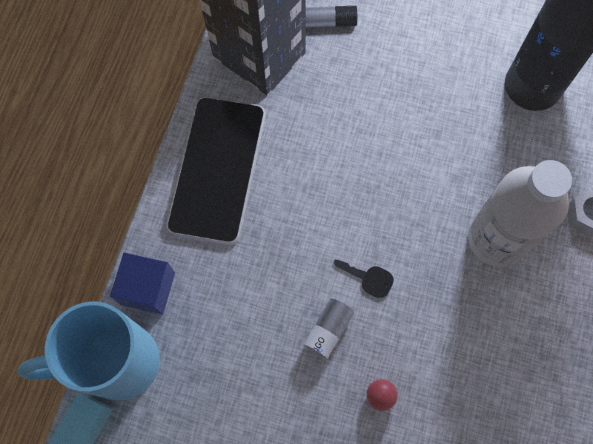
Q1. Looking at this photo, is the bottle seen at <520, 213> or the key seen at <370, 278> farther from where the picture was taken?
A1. the key

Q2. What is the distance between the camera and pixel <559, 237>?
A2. around 0.711 metres

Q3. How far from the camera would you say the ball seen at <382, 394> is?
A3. around 0.641 metres

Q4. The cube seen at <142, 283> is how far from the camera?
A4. around 0.658 metres

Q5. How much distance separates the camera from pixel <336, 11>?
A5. around 0.765 metres

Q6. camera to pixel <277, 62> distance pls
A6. around 0.723 metres

